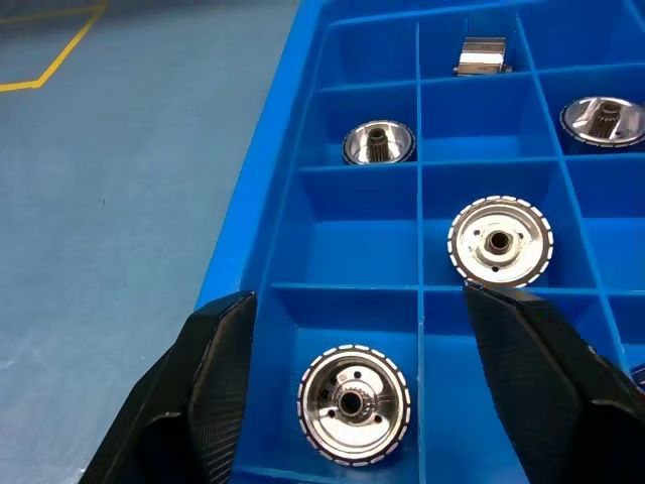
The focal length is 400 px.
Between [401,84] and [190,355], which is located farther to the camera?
[401,84]

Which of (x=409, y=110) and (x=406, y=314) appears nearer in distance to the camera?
(x=406, y=314)

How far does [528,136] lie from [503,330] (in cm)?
15.4

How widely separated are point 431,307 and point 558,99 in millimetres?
133

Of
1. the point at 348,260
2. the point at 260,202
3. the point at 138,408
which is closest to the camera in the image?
the point at 138,408

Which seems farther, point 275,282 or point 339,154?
point 339,154

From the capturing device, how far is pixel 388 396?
144 millimetres

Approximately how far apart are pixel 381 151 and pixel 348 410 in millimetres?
124

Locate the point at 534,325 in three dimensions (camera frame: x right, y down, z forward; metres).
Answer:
(0.039, 0.015, 0.072)

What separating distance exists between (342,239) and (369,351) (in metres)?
0.07

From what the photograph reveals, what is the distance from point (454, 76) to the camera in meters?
0.24

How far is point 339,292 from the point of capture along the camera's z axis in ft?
0.49

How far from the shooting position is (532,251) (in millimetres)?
159

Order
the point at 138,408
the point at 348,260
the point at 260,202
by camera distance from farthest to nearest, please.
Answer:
the point at 348,260
the point at 260,202
the point at 138,408

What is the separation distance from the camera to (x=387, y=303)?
15.3 centimetres

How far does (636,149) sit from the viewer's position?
17.7 cm

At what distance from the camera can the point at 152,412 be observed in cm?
6.1

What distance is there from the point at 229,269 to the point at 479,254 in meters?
0.10

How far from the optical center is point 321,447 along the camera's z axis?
0.14 metres

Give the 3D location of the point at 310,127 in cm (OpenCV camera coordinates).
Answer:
(-0.6, -6.1, 20.6)

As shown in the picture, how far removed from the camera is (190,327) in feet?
0.25

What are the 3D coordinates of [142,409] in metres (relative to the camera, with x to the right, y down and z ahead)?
(-0.028, 0.026, 0.062)

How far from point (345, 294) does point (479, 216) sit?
0.07m
